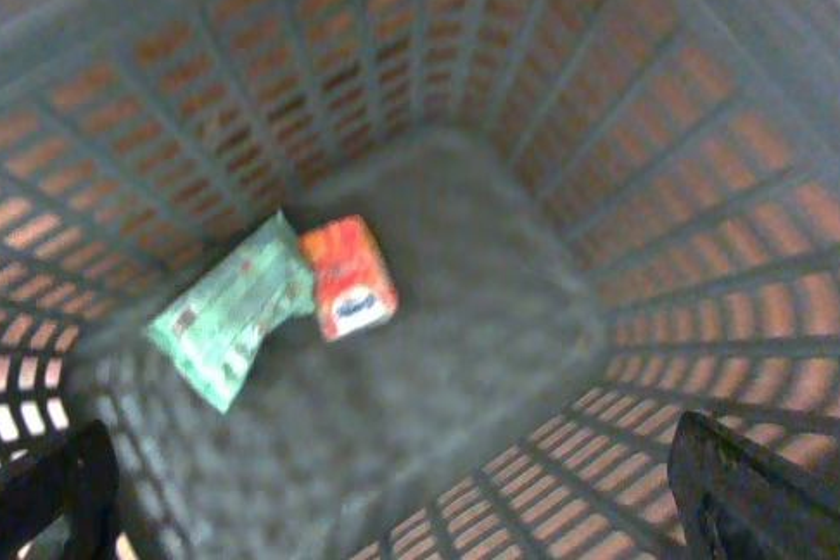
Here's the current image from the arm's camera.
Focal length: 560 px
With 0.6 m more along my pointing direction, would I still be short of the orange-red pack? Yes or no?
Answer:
No
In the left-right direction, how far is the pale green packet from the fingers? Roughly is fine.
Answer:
Around 0.10 m to the left.
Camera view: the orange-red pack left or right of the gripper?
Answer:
Confirmed: left.
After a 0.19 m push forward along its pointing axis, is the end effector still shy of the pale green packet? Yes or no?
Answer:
Yes
